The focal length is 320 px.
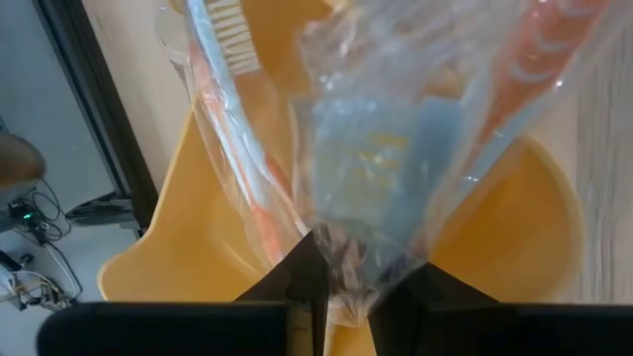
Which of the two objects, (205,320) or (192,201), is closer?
(205,320)

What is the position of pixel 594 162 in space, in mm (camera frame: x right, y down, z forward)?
(116, -8, 132)

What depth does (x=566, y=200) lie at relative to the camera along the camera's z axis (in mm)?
140

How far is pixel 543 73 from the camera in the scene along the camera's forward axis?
0.13 meters

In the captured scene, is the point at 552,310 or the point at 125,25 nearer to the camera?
the point at 552,310

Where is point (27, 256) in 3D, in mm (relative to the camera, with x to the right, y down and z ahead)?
(-2319, 602, 2523)

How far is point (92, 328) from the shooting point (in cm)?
3.4

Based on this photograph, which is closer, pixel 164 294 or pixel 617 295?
pixel 617 295

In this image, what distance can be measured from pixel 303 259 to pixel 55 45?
0.24 m

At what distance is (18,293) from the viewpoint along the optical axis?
2631mm

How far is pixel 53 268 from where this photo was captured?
2426 millimetres

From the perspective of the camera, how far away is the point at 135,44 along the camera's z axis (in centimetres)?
20.7

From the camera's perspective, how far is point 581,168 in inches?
5.33

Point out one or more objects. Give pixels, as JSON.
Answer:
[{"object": "orange-handled toothbrush", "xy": [242, 162]}]

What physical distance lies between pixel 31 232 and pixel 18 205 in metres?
0.28

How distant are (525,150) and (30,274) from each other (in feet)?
11.32

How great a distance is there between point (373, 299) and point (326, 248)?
1.8cm

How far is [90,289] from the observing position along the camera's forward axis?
91.92 inches
